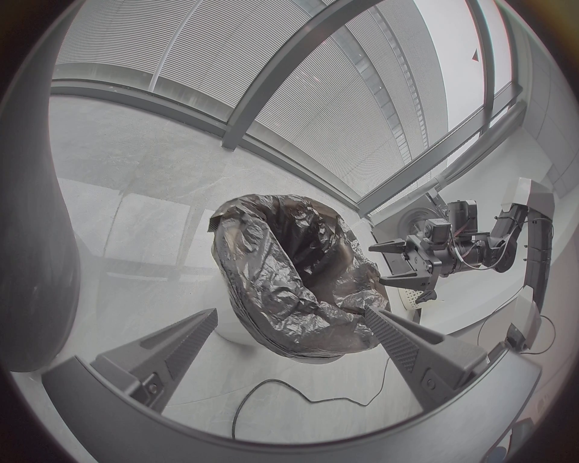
1. Measure how far the point at (150, 265) and the point at (340, 370) are from each other. (in cm) Digits only.
62.8
2. Measure how far the point at (288, 298) and the point at (408, 313) are from each other. (in cm) Digits only.
168.5
3. Measure how far the point at (371, 364) and the point at (247, 181) are from each other. (in cm) Digits only.
96.0
4. How much more distant from the viewpoint is the point at (247, 181) than the point at (203, 163)? (in cm) Digits only.
11.7
5. Can you tell how far the point at (288, 298) is from the camera? (in cm) Digits only.
11.0
